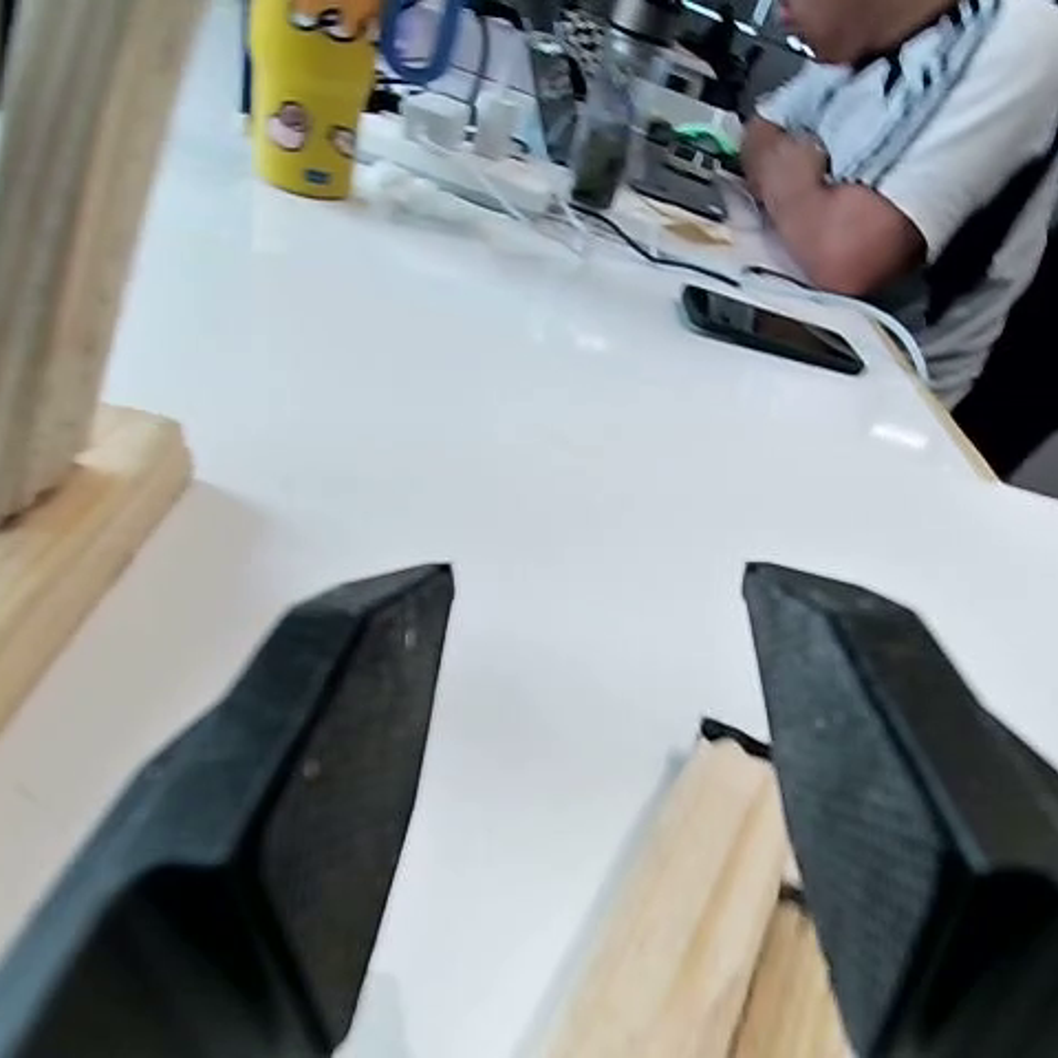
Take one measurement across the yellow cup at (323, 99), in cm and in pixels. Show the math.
True size ≈ 7.9 cm
Edge pixels: (252, 99), (366, 99)
Size in the image = 366 − 252 = 114 px
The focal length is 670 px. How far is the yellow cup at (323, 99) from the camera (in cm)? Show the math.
Distance = focal length × true size ÷ size in the image = 670 × 7.9 ÷ 114 = 46.4 cm
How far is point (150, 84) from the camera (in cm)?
15.1
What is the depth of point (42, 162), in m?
0.14
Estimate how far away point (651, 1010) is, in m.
0.15
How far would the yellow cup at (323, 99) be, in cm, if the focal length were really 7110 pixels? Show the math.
Distance = focal length × true size ÷ size in the image = 7110 × 7.9 ÷ 114 = 492.7 cm
